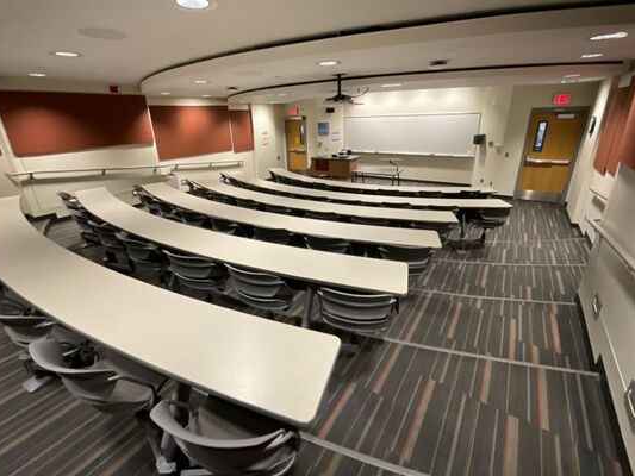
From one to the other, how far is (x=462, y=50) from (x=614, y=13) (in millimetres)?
1253

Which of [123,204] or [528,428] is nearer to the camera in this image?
[528,428]

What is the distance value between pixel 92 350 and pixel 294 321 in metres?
1.74

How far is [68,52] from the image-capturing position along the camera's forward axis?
335 cm

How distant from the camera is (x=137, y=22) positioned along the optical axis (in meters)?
2.43

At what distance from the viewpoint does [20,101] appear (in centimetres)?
533

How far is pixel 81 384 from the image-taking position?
1378mm

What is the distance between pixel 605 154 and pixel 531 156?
322cm

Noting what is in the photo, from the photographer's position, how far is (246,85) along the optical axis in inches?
244

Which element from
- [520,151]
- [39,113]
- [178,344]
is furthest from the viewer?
[520,151]

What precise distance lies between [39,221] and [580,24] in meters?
8.70

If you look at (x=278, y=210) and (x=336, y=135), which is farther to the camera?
(x=336, y=135)

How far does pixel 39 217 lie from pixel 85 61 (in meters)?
3.87

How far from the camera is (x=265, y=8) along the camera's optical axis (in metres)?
2.28

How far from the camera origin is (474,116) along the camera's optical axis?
863 cm

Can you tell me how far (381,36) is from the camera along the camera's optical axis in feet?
9.40

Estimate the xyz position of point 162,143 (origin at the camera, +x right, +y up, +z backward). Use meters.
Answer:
(-4.36, 2.65, -7.96)

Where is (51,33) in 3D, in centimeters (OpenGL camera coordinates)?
(-248, 190, -261)

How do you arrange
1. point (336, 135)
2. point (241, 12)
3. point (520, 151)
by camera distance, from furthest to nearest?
point (336, 135) → point (520, 151) → point (241, 12)

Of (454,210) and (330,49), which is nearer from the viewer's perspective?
(330,49)

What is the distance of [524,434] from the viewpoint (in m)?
1.94

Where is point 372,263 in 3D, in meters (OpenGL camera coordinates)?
(0.44, -0.21, -2.39)

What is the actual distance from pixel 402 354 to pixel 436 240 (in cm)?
115
